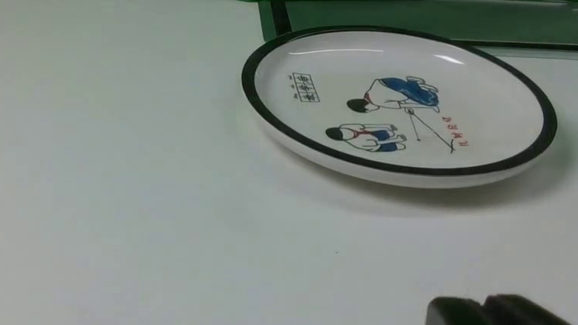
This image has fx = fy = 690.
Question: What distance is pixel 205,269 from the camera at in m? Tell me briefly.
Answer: The camera's distance to pixel 205,269 comes out to 0.318 metres.

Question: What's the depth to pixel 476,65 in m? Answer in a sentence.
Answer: The estimated depth of pixel 476,65 from the camera is 0.487 metres.

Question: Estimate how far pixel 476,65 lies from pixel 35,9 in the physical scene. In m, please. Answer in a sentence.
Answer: The actual distance between pixel 35,9 and pixel 476,65 is close to 0.336 metres.

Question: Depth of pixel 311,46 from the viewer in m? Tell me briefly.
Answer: Pixel 311,46 appears at a camera distance of 0.493 metres.

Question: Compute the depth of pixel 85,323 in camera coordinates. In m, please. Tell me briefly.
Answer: The camera is separated from pixel 85,323 by 0.282 metres.

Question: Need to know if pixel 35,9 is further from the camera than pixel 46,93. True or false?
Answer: true

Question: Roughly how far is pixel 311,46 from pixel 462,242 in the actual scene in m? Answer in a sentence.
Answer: The direct distance between pixel 311,46 and pixel 462,242 works out to 0.195 metres.

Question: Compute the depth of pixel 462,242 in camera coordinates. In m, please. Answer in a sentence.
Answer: In this image, the depth of pixel 462,242 is roughly 0.358 metres.

